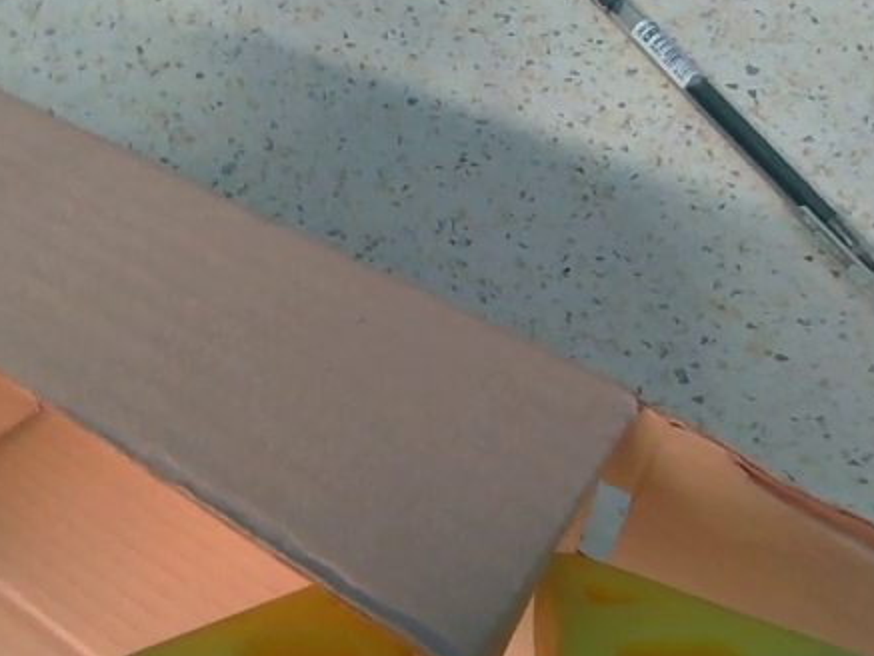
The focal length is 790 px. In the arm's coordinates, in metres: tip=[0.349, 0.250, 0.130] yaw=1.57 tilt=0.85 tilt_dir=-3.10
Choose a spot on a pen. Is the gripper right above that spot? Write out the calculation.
Pen: at (739, 139)
Spot straight below the gripper: (482, 592)
Error right in the picture ≈ 0.075 m
Error up in the picture ≈ 0.133 m
Picture right, in the arm's axes = (cos(yaw), sin(yaw)) = (cos(1.57), sin(1.57)) = (0.001, 1.000)
Picture up, in the arm's axes = (-sin(yaw), cos(yaw)) = (-1.000, 0.001)
Move = error right × picture right + error up × picture up = 0.075 × (0.001, 1.000) + 0.133 × (-1.000, 0.001) = (-0.133, 0.075) m
New position = tip + move = (0.349, 0.250) + (-0.133, 0.075) = (0.216, 0.325) m
Distance to move = √((-0.133)² + 0.075²) = 0.153 m
Lined up (within 0.02 m)? 0.153 ≥ 0.02, so no
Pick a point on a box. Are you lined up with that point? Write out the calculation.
Box: at (47, 513)
Spot straight below the gripper: (482, 592)
Error right in the picture ≈ -0.103 m
Error up in the picture ≈ 0.020 m
Picture right, in the arm's axes = (cos(yaw), sin(yaw)) = (cos(1.57), sin(1.57)) = (0.001, 1.000)
Picture up, in the arm's axes = (-sin(yaw), cos(yaw)) = (-1.000, 0.001)
Move = error right × picture right + error up × picture up = -0.103 × (0.001, 1.000) + 0.020 × (-1.000, 0.001) = (-0.020, -0.103) m
New position = tip + move = (0.349, 0.250) + (-0.020, -0.103) = (0.329, 0.147) m
Distance to move = √((-0.020)² + (-0.103)²) = 0.105 m
Lined up (within 0.02 m)? 0.105 ≥ 0.02, so no
